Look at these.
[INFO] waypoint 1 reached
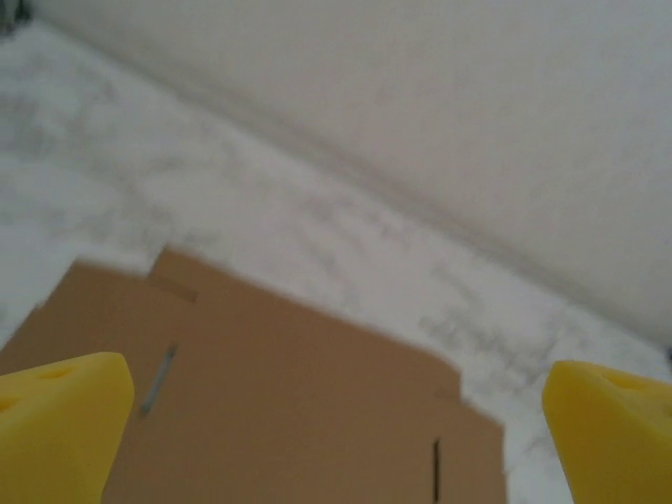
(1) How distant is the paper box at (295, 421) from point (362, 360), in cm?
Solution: 10.3 cm
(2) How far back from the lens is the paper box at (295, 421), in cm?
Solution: 37.7 cm
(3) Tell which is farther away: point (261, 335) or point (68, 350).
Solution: point (261, 335)
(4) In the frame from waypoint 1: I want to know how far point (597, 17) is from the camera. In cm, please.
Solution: 39.3 cm
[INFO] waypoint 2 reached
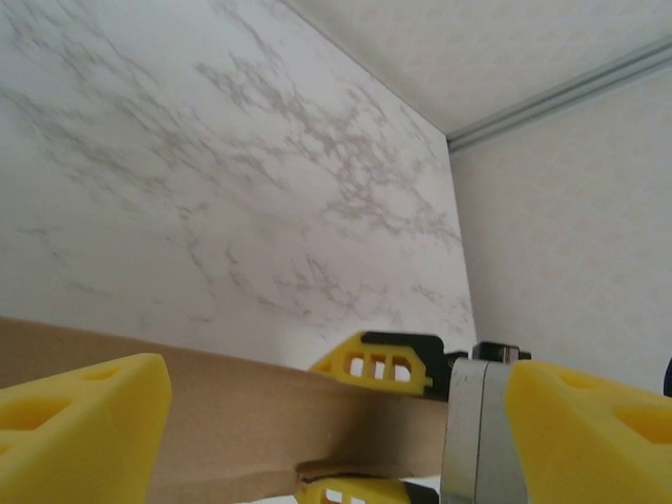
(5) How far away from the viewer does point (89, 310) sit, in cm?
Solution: 27.1 cm
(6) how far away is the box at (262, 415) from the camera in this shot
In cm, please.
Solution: 15.7 cm
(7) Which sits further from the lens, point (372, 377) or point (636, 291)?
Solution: point (636, 291)
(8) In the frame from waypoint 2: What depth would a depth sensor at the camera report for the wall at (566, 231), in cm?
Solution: 71.4 cm
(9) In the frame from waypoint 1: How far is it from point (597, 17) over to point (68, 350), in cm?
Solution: 55.9 cm
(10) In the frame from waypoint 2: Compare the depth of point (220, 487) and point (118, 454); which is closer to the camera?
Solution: point (118, 454)
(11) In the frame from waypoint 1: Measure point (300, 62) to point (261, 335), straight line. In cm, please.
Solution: 32.3 cm
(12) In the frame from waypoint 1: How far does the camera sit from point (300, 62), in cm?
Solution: 49.2 cm
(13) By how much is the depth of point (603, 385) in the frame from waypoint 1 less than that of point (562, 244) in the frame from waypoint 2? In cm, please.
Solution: 63.6 cm
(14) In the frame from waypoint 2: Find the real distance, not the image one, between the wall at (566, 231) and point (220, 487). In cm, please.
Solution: 73.3 cm
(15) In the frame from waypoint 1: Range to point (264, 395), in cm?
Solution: 37.6 cm
